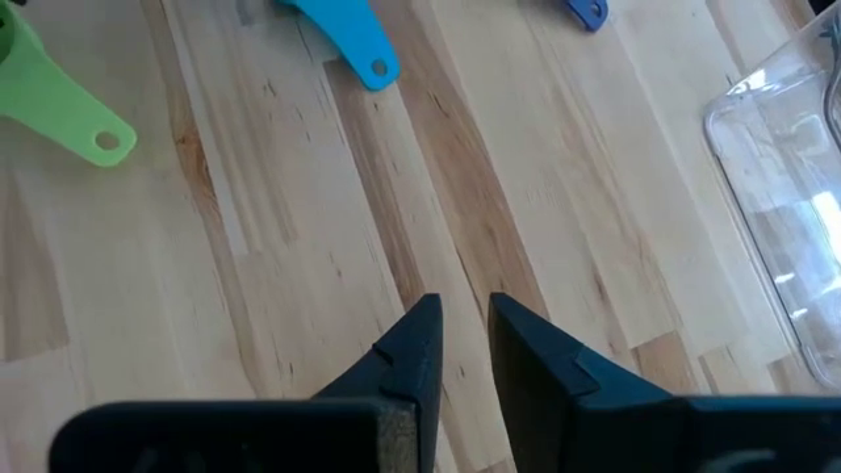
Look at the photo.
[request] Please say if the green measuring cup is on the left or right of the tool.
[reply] left
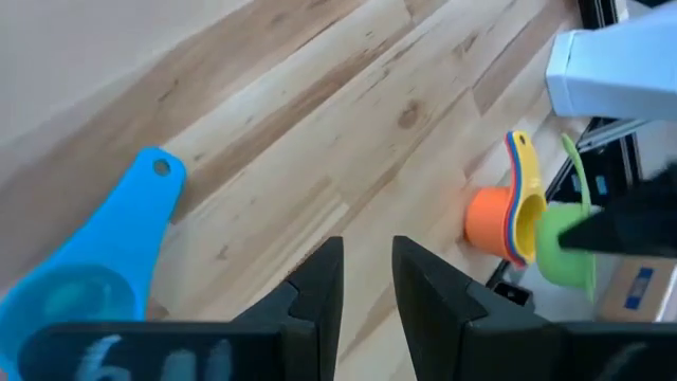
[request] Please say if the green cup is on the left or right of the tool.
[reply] right
